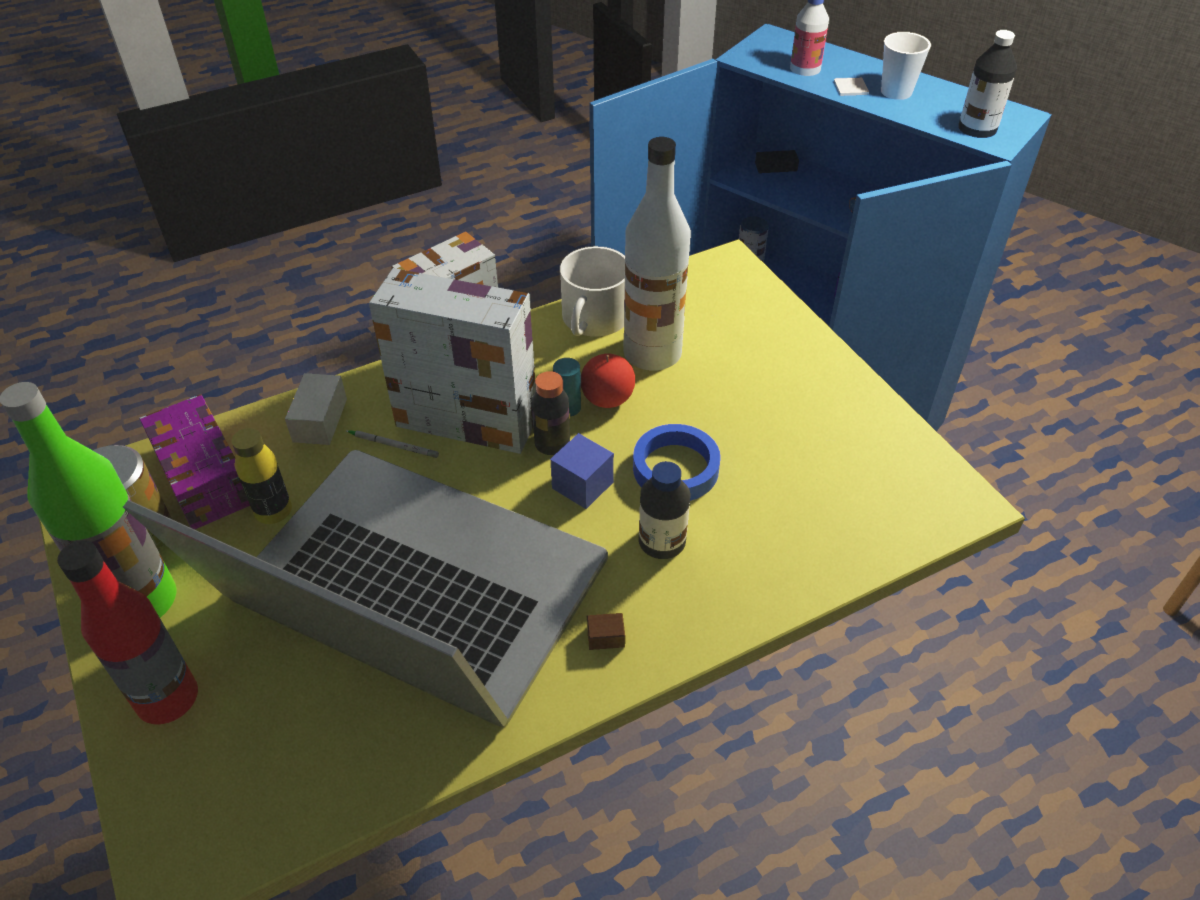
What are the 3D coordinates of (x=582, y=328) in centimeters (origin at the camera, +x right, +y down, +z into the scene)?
(-2.3, -15.7, 133.8)

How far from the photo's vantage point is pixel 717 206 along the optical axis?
236.2 cm

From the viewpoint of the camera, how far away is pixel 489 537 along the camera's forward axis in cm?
112.4

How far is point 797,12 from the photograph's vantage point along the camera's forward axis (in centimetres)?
330.0

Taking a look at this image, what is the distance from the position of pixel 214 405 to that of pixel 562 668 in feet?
6.03

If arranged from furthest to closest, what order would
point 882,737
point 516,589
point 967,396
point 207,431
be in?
point 967,396 > point 882,737 > point 207,431 > point 516,589

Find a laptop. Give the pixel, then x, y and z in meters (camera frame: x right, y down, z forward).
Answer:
(411, 577), at (-0.198, 0.134, 1.087)

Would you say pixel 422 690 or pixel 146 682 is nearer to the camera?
pixel 146 682

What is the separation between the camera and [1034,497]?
2.37 m

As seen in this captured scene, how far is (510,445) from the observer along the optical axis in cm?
121.5

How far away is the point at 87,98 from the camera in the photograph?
3599mm

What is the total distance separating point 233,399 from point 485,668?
1809 millimetres

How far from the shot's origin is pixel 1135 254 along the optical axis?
2.98 m

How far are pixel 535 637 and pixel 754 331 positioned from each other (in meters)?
0.55

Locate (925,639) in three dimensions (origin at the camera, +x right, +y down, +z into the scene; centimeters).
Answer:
(66.8, 38.9, 211.8)

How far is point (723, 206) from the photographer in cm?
238.8

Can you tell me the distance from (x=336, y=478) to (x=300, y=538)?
89 mm

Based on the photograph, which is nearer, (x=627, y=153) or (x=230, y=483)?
(x=230, y=483)

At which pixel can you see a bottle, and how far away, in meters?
(260, 477), 1.097 meters
